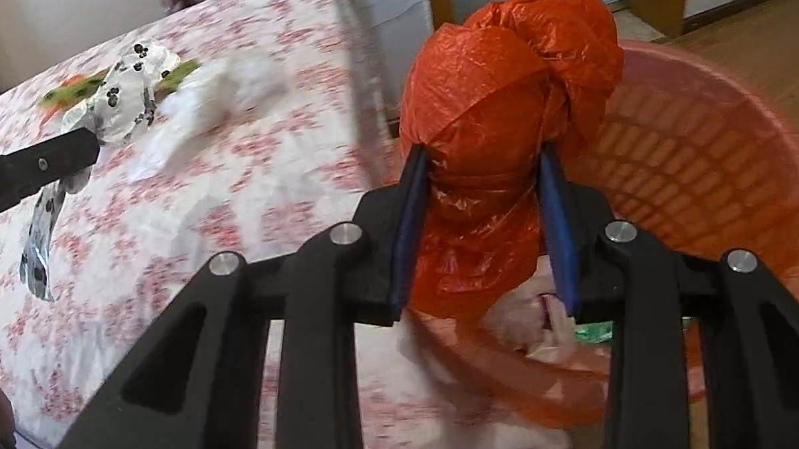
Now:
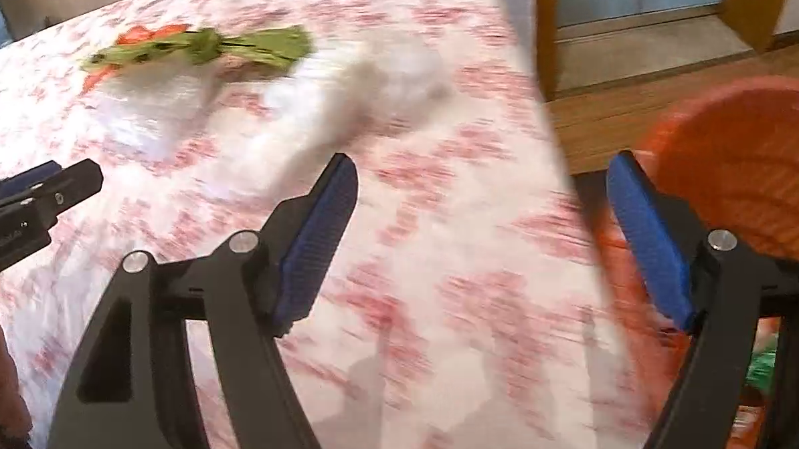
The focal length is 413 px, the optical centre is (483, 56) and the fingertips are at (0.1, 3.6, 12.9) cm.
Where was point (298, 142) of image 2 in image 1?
[180, 133]
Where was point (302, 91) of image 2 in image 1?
[183, 98]
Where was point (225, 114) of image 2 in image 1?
[142, 127]
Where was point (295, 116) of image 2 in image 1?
[179, 116]
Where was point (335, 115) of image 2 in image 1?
[204, 112]
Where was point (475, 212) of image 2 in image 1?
[291, 165]
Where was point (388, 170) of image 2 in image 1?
[241, 145]
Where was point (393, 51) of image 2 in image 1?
[245, 63]
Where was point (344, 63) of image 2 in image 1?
[211, 74]
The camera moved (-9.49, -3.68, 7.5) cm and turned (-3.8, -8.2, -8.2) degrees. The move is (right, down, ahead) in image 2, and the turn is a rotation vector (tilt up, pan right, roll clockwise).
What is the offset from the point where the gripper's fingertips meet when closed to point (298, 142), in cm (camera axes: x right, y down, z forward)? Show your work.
In image 1: (180, 133)
Lens distortion: significant, but it mostly cancels in the depth
Corrected for the turn = (180, 133) rotated by (3.8, 8.2, 8.2) degrees = (259, 64)
Parallax in y = 64 - 142 = -78 px
Pixels from centre = 64 - 56 = 8 px
Depth = (focal length * move down - pixels from centre * move ahead) / parallax = (413 * (-3.68) - 8 * 7.5) / (-78) = (-1519.84 - 60) / (-78) = -1579.84 / (-78) = 20.3 cm
Right of the camera: about -9.9 cm
Down from the camera: about 4.7 cm
Offset = (right, down, depth) - fingertips = (-9.9, 4.7, 20.3) - (0.1, 3.6, 12.9) = (-10.0, 1.1, 7.4) cm
Is that point where the fingertips would close? no
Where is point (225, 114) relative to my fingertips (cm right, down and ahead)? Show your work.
In image 1: (142, 127)
Lens distortion: significant, but it mostly cancels in the depth
Corrected for the turn = (142, 127) rotated by (3.8, 8.2, 8.2) degrees = (229, 53)
Parallax in y = 53 - 114 = -61 px
Pixels from centre = 53 - 56 = -3 px
Depth = (focal length * move down - pixels from centre * move ahead) / parallax = (413 * (-3.68) - (-3) * 7.5) / (-61) = (-1519.84 - (-22.5)) / (-61) = -1497.34 / (-61) = 24.5 cm
Right of the camera: about -17.9 cm
Down from the camera: about 4.1 cm
Offset = (right, down, depth) - fingertips = (-17.9, 4.1, 24.5) - (0.1, 3.6, 12.9) = (-18.0, 0.5, 11.6) cm
Is that point where the fingertips would close? no
